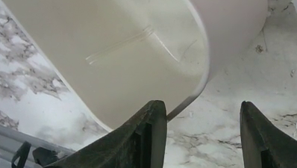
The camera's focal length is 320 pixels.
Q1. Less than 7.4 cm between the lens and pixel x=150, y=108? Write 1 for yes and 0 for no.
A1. 0

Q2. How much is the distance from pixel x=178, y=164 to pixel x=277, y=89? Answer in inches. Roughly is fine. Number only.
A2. 5

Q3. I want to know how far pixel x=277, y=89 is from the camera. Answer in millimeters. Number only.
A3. 198

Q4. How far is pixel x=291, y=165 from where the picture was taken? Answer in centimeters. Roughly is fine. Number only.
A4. 7

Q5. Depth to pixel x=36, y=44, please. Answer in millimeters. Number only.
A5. 203

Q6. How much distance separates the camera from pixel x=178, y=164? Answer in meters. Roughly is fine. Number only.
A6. 0.29

